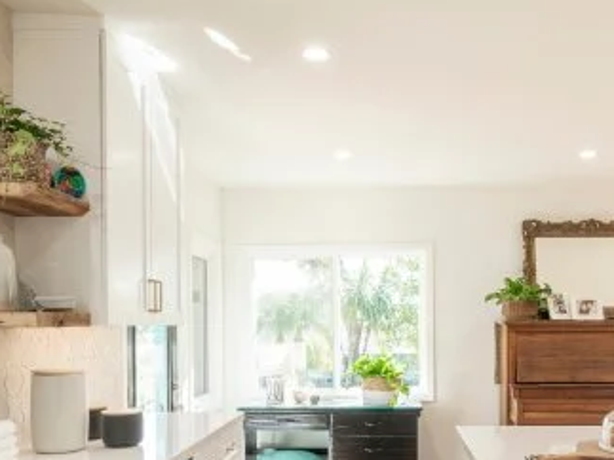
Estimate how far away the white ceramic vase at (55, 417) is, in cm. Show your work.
Endpoints: (57, 370), (57, 454)
Actual size ≈ 28.1 cm
Size in the image = 454 − 370 = 84 px
Focal length ≈ 700 px
Distance from the camera = focal length × actual size ÷ size in the image = 700 × 28.1 ÷ 84 = 234.2 cm
